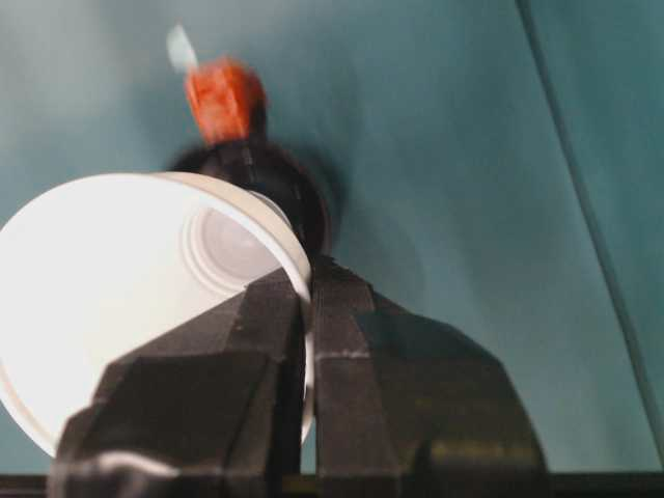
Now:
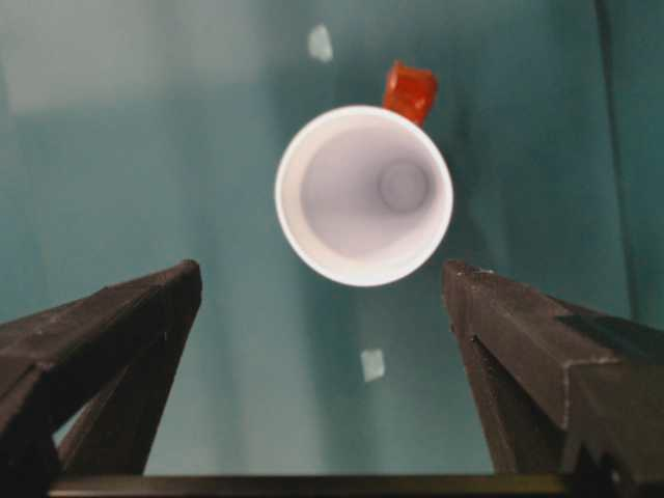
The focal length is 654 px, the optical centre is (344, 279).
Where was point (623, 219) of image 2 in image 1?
[586, 180]
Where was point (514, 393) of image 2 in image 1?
on the gripper
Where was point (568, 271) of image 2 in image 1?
[532, 255]
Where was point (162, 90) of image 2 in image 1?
[22, 144]
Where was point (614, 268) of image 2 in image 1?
[587, 240]
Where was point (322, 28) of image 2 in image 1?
[179, 28]
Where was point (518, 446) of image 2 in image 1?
on the gripper
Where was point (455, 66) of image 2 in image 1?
[345, 41]
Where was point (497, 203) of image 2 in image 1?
[431, 193]
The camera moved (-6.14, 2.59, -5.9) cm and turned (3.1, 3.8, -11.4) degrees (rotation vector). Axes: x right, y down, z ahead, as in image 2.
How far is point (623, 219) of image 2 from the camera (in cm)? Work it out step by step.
In image 1: (586, 180)
Lens distortion: small
With the camera's turn undone = (586, 180) rotated by (-3.1, -3.8, 11.4) degrees = (548, 262)
Disparity in x = 548 - 623 = -75 px
Pixels from centre = 548 - 344 = 204 px
Depth = (focal length * move right - pixels from centre * move ahead) / disparity = (654 * (-6.14) - 204 * (-5.9)) / (-75) = (-4015.56 - (-1203.6)) / (-75) = -2811.96 / (-75) = 37.5 cm
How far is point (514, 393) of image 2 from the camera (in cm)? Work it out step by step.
In image 1: it moves with the camera, so can't triangulate
Estimated depth: about 10.1 cm
